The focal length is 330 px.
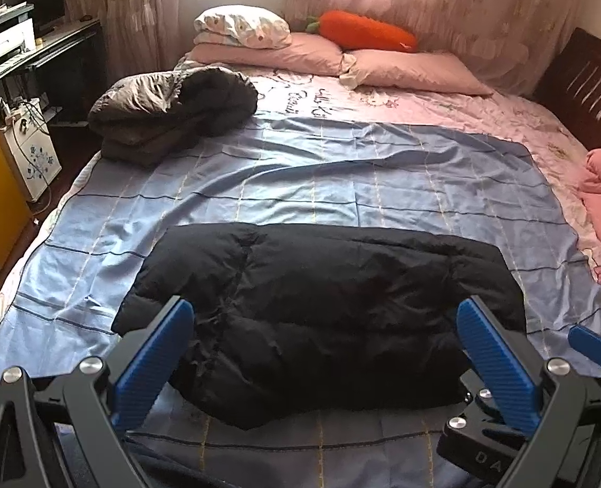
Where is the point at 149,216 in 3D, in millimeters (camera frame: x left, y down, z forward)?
(316, -50, 622)

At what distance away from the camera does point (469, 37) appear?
1289 millimetres

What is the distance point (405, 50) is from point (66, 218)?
5.083 ft

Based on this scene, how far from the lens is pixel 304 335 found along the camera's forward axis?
1.227 ft

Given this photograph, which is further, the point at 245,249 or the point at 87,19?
the point at 87,19

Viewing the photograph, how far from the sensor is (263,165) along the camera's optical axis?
0.75m

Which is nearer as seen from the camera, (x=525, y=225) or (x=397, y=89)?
(x=525, y=225)

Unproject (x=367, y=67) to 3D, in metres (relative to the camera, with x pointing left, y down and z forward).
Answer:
(-0.265, -0.708, 1.145)

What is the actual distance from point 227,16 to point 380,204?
107.3 cm

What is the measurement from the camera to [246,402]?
33.5cm

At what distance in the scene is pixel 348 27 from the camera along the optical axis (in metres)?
1.26

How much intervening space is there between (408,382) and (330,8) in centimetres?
161.8

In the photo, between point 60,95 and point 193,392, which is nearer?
point 193,392

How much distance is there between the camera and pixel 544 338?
49.4 cm

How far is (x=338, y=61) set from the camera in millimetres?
1222

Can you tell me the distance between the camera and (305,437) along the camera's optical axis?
0.39 m

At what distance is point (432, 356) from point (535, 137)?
3.996ft
